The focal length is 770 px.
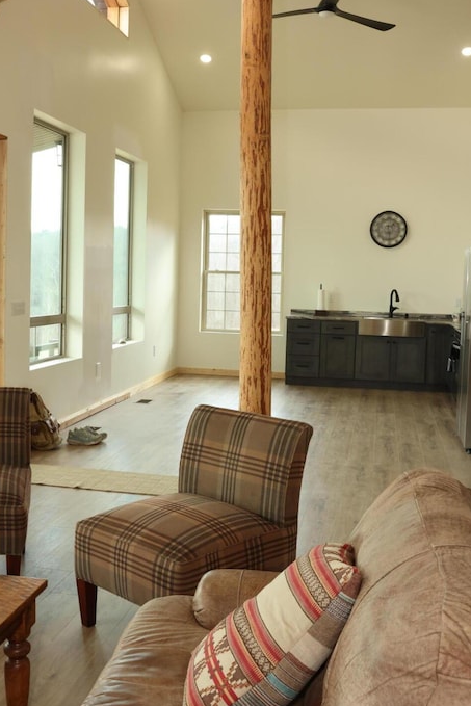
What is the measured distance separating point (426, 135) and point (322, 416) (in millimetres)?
4094

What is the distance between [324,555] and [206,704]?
0.34 meters

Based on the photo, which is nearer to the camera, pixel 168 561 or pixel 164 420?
pixel 168 561

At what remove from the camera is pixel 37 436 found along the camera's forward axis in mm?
5351

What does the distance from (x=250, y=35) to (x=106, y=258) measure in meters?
3.55

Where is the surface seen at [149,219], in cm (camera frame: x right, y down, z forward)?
(-95, -147, 842)

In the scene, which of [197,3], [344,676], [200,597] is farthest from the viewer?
[197,3]

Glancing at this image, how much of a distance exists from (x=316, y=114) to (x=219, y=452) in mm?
7469

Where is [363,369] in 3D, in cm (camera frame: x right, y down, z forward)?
(148, 19, 897)

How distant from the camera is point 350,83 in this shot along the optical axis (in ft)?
29.0

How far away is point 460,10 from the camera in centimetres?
735

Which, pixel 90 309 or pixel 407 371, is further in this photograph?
pixel 407 371

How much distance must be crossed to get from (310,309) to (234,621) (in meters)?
8.21

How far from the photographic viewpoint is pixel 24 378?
5.41 meters

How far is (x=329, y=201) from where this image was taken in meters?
9.48

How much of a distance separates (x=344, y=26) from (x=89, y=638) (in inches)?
271

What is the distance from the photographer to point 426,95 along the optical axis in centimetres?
891

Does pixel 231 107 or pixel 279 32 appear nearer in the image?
pixel 279 32

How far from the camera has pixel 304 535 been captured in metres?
3.83

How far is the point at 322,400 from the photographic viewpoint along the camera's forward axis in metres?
8.05

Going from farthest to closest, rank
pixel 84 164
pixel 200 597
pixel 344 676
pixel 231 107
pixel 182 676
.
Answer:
pixel 231 107
pixel 84 164
pixel 200 597
pixel 182 676
pixel 344 676

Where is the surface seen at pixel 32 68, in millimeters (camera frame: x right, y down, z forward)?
(-1421, -1997, 5275)

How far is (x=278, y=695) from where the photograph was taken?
1364 millimetres
